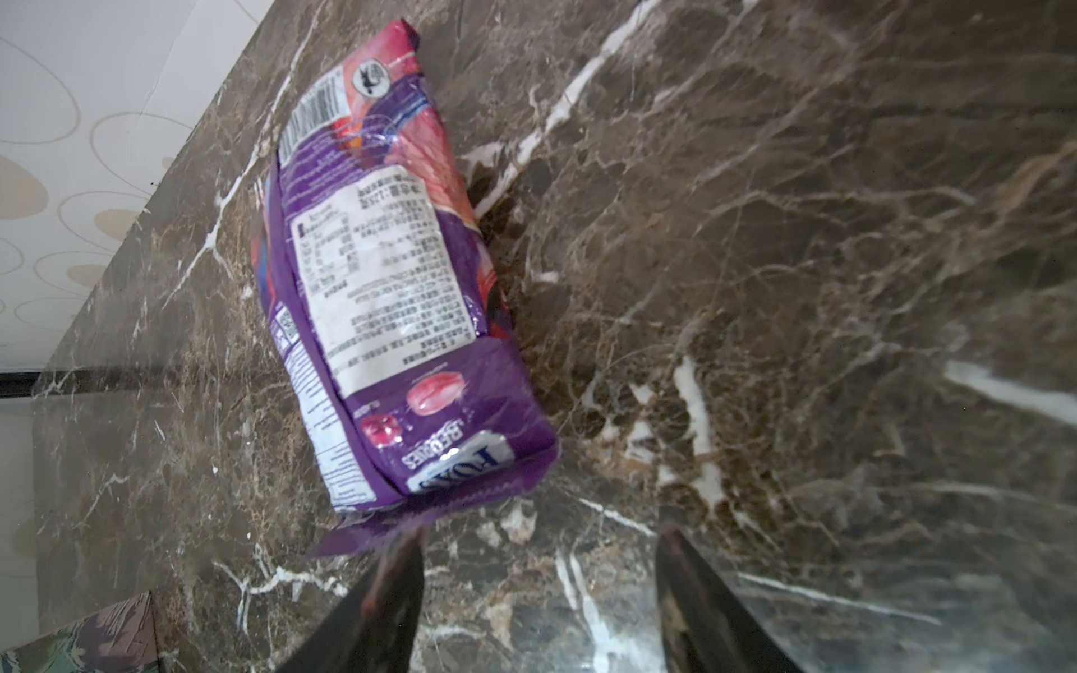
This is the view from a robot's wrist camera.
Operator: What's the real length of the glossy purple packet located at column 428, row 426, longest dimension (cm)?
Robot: around 13.6 cm
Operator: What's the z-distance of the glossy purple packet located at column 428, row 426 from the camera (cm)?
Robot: around 11.2 cm
